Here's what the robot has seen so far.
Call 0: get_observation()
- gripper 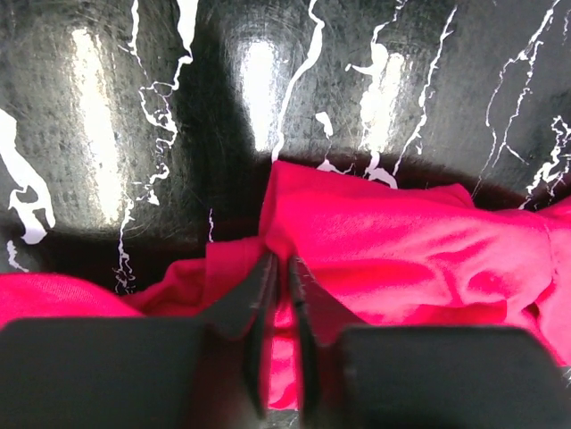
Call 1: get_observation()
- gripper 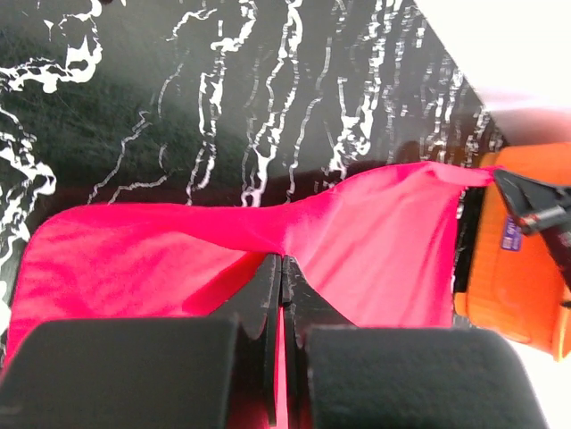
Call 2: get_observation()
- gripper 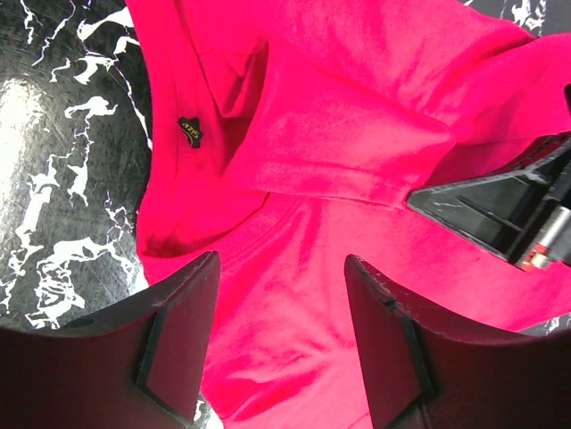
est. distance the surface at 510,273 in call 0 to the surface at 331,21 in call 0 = 14.7 cm
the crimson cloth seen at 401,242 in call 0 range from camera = 14.3 cm
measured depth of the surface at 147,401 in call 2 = 7.2 cm
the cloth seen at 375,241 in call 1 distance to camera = 44.5 cm
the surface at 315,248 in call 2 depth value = 26.1 cm
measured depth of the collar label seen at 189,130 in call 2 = 18.4 cm
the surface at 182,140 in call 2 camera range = 19.3 cm
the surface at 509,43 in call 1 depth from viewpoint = 46.8 cm
